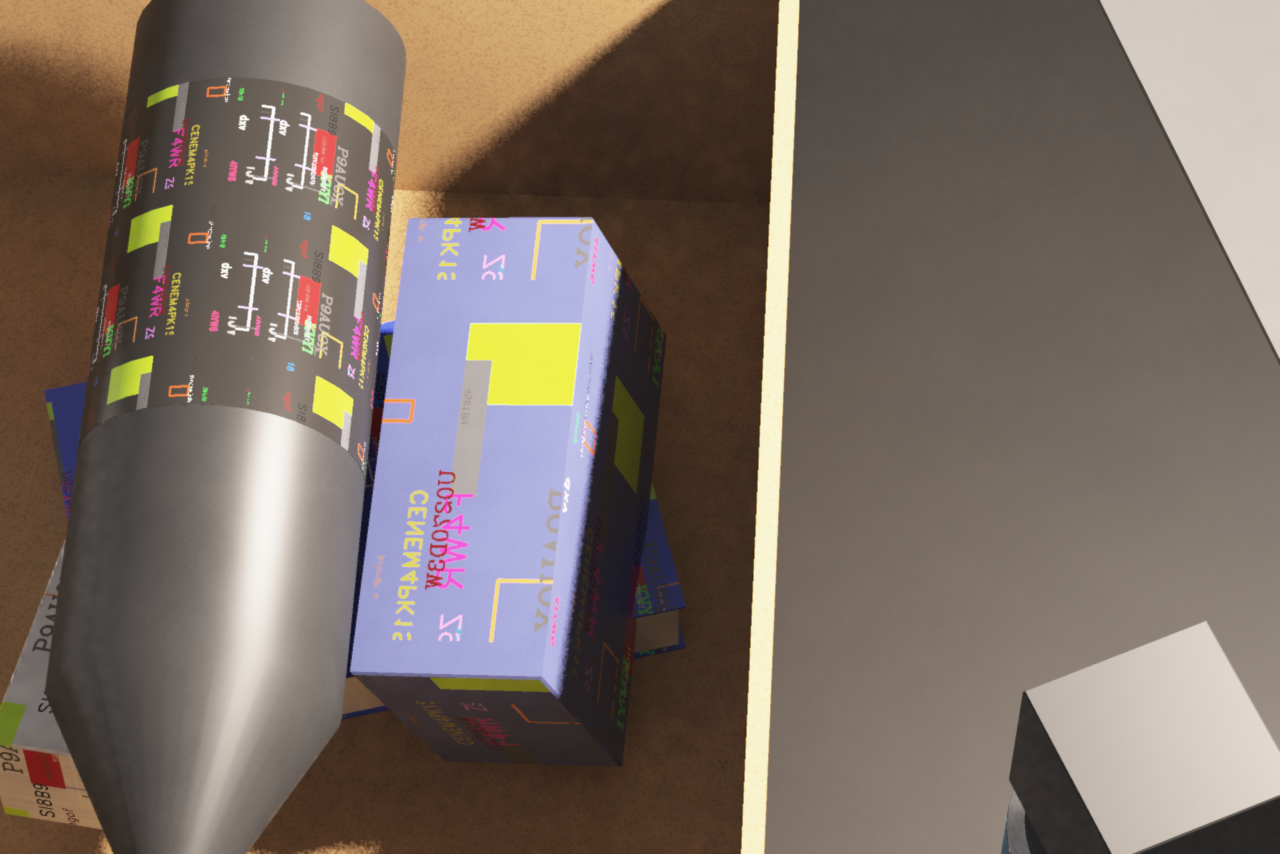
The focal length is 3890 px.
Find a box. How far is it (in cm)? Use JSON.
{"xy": [511, 493], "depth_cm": 118.3}
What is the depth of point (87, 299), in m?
1.359
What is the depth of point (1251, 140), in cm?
236.2
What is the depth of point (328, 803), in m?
1.257
